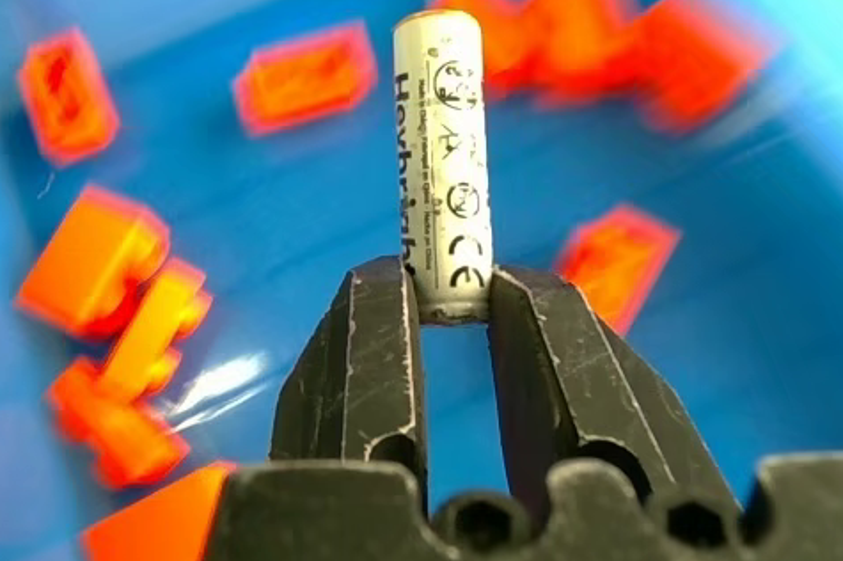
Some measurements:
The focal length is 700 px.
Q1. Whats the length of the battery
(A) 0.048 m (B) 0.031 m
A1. (A) 0.048 m

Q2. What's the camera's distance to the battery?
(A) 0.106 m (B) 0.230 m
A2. (A) 0.106 m

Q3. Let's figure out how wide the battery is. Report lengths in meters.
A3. 0.013 m.

